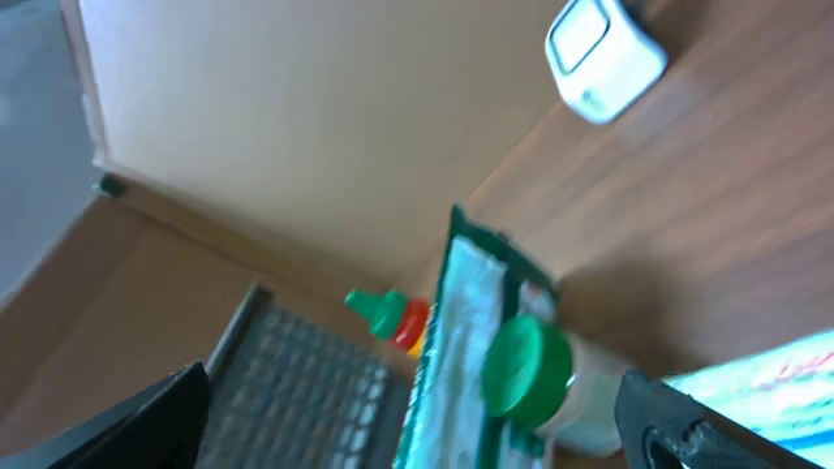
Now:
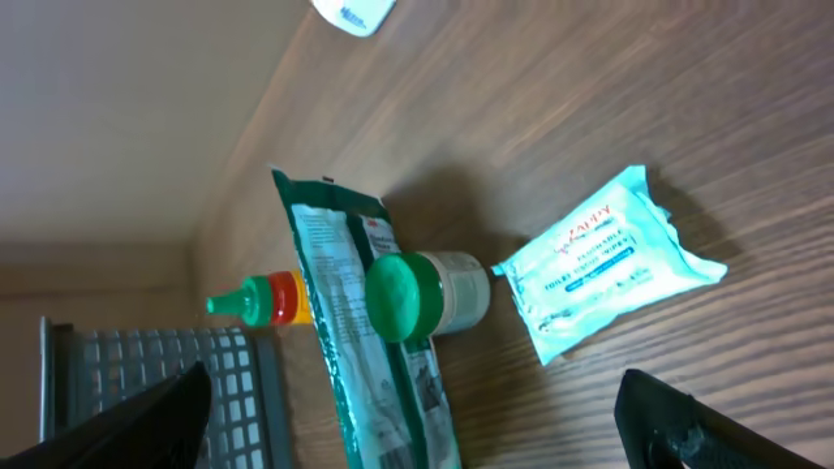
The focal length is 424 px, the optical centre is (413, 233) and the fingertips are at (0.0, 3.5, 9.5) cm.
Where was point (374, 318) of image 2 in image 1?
[487, 380]
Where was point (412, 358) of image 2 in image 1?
[511, 454]
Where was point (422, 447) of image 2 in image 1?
out of view
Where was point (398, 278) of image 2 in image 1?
[524, 345]
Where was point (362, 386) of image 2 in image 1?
[436, 439]
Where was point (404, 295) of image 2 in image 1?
[523, 364]
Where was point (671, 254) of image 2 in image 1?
out of view
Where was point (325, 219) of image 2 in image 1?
[481, 263]
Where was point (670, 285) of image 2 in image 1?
out of view
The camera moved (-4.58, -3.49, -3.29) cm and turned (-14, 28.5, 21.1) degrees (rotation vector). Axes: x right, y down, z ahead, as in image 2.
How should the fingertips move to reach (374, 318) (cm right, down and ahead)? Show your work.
Match in image 1: (487, 380)
Lens distortion: small
Without the rotation = (487, 380) rotated by (14, -28.5, -21.1) degrees = (305, 276)
Shift in x = 305 − 374 = -69 px
Pixels from centre = 305 − 413 = -108 px
Depth = (focal length × move right − pixels from centre × move ahead) ÷ shift = (424 × (-4.58) − (-108) × (-3.29)) ÷ (-69) = (-1941.92 − 355.32) ÷ (-69) = -2297.24 ÷ (-69) = 33.3 cm
Right of the camera = (x − centre x) × depth ÷ focal length = (374 − 413) × 33.3 ÷ 424 = -3.1 cm
Down from the camera = (y − centre y) × depth ÷ focal length = (318 − 233) × 33.3 ÷ 424 = 6.7 cm
From the fingertips = (right, down, depth) − fingertips = (-3.1, 6.7, 33.3) − (0.0, 3.5, 9.5) = (-3.1, 3.2, 23.8) cm
Would closing now pinch that exact spot? no
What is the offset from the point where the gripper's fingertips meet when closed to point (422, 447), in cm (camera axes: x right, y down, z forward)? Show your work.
Match in image 1: out of view, so can't triangulate
Depth ≈ 31.9 cm
Right of the camera ≈ 0.7 cm
Down from the camera ≈ 16.3 cm
From the fingertips = (right, down, depth) − fingertips = (0.7, 16.3, 31.9) − (0.0, 3.5, 9.5) = (0.7, 12.8, 22.4) cm
Would closing now pinch that exact spot? no
